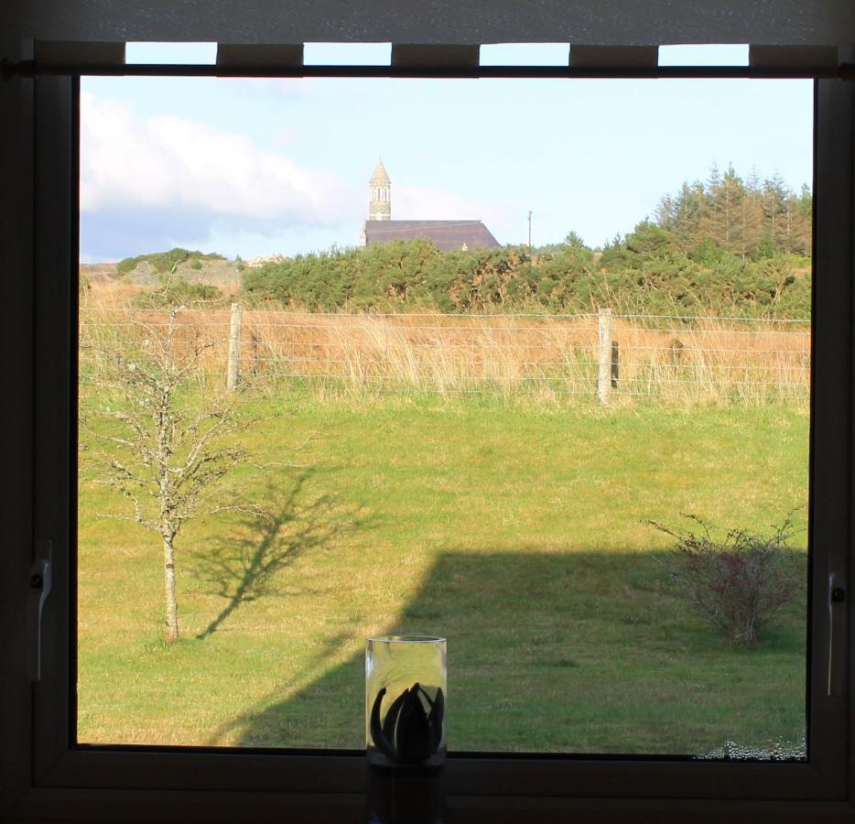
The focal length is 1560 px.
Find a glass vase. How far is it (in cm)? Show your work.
Pixel: (405, 701)
Edges: (405, 635), (405, 769)
Size in pixels = 769 - 635 = 134 px
Actual size ≈ 13.7 cm
Depth = focal length · actual size / size in pixels = 1560 · 13.7 / 134 = 159.5 cm
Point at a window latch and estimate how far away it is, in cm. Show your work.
Pixel: (38, 604)
Edges: (31, 679), (44, 540)
Size in pixels = √((44 - 31)² + (679 - 540)²) = 140 px
Actual size ≈ 14.7 cm
Depth = focal length · actual size / size in pixels = 1560 · 14.7 / 140 = 163.8 cm
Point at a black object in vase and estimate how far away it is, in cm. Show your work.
Pixel: (408, 726)
Edges: (389, 760), (438, 688)
Size in pixels = √((438 - 389)² + (760 - 688)²) = 87 px
Actual size ≈ 8.9 cm
Depth = focal length · actual size / size in pixels = 1560 · 8.9 / 87 = 159.6 cm
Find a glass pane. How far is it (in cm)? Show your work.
Pixel: (445, 407)
Edges: (82, 391), (807, 429)
Size in pixels = √((807 - 82)² + (429 - 391)²) = 726 px
Actual size ≈ 85.6 cm
Depth = focal length · actual size / size in pixels = 1560 · 85.6 / 726 = 183.9 cm
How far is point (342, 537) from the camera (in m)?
1.869
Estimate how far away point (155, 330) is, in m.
1.849
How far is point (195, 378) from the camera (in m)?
1.861
